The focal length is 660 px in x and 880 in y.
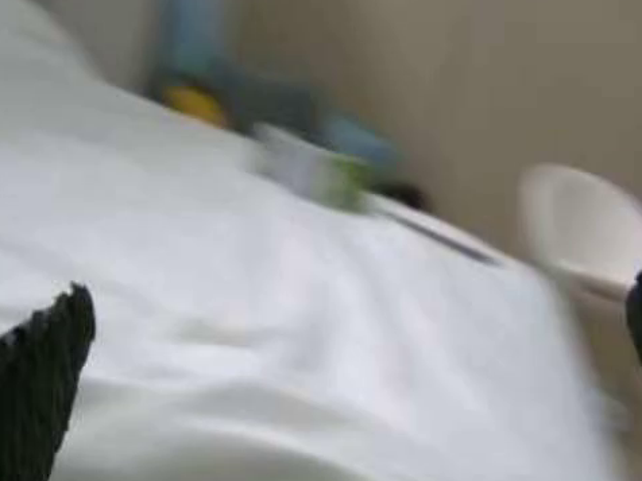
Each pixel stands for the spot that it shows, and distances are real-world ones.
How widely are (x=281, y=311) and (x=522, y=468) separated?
8.92 inches

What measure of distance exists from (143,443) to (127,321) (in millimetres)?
104

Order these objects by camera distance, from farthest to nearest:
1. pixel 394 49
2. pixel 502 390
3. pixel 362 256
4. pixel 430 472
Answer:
1. pixel 394 49
2. pixel 362 256
3. pixel 502 390
4. pixel 430 472

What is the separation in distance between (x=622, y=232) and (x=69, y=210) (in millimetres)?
2929

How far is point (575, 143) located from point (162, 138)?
9.078 feet

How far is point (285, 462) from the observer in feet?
1.15

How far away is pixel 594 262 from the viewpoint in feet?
9.75

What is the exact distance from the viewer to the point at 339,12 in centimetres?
374.3

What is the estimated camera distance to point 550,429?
0.53 m

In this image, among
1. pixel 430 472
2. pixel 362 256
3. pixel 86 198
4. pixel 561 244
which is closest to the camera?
pixel 430 472

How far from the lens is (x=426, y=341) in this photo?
0.65 meters

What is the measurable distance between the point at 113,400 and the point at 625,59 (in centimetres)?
362.4

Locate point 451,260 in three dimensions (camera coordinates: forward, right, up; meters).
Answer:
(1.210, 0.237, -0.030)

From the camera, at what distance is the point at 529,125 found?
3.60m

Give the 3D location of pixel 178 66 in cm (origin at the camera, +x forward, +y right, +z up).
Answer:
(341.8, -73.0, 66.1)

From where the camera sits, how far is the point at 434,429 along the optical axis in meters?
0.43

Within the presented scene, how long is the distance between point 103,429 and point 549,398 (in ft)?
1.38

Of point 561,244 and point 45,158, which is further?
point 561,244

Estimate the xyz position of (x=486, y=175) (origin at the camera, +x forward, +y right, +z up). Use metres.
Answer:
(3.669, 0.906, 0.261)

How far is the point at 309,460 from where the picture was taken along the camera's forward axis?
350 millimetres

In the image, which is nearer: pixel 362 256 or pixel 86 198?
pixel 86 198

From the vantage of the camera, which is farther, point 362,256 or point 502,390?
point 362,256

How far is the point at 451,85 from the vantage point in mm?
3631
